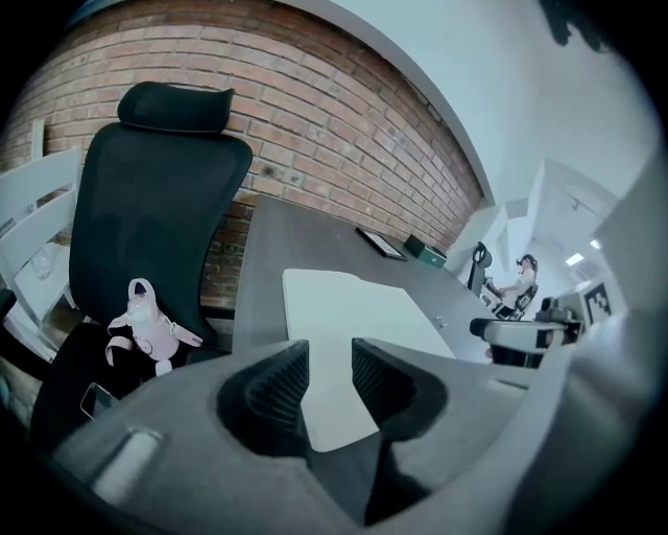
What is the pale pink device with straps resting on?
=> It is resting on the seat of an office chair.
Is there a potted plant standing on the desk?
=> No, there is no potted plant on the desk.
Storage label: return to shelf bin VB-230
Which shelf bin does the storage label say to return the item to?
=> The label says to return it to shelf bin VB-230.
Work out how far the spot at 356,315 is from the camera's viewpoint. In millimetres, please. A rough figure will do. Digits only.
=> 220
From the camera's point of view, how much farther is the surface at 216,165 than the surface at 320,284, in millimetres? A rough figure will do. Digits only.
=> 45
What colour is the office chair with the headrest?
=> The office chair with the headrest is black.
